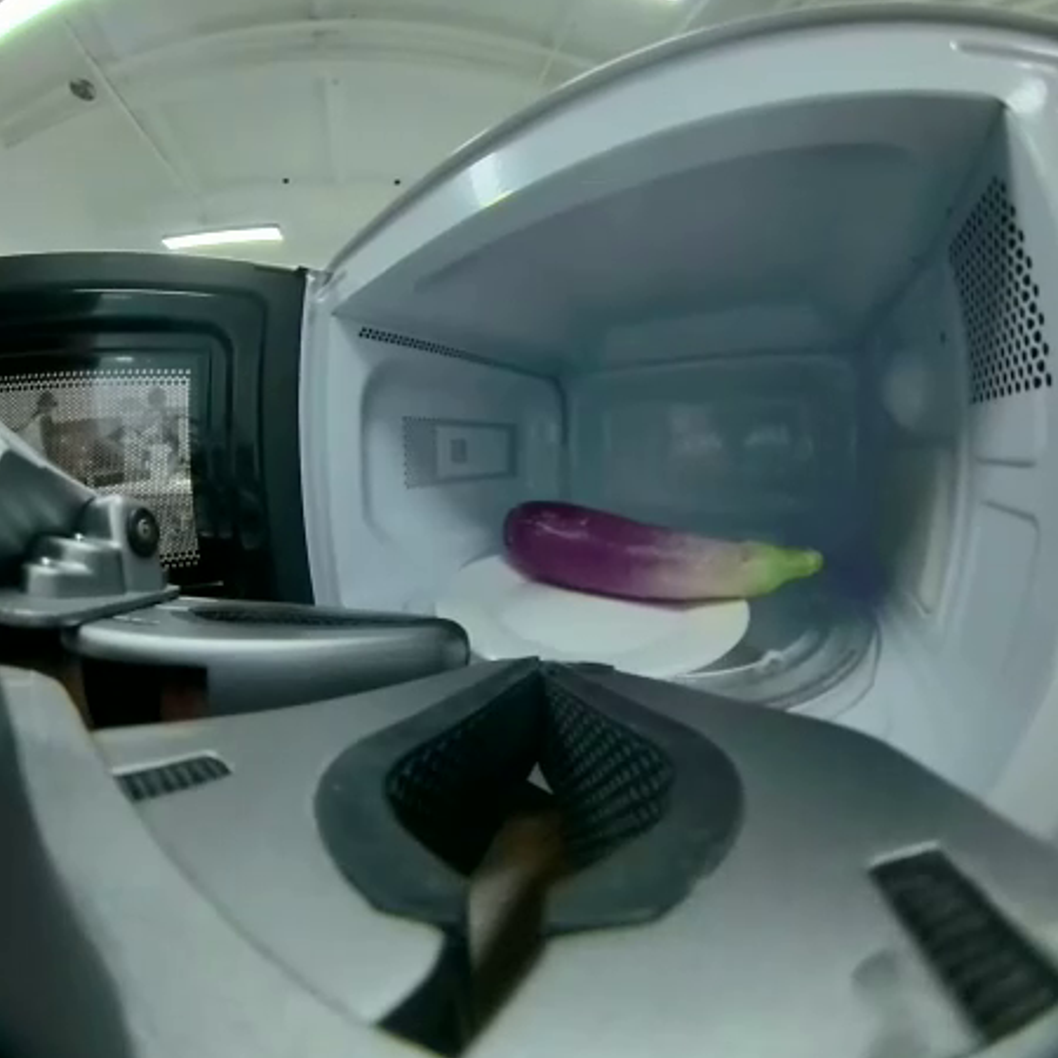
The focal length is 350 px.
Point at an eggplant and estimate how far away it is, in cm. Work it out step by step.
Position in the image: (565, 546)
Opposite edges: (652, 597), (665, 530)
Apparent size = √((665 − 652)² + (597 − 530)²) = 68 px
True size ≈ 3.4 cm
Distance from the camera = focal length × true size / apparent size = 350 × 3.4 / 68 = 17.5 cm
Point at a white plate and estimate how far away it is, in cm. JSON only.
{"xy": [506, 612], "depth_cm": 16.6}
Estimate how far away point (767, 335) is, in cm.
23.0
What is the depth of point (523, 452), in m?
0.36
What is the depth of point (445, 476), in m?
0.29
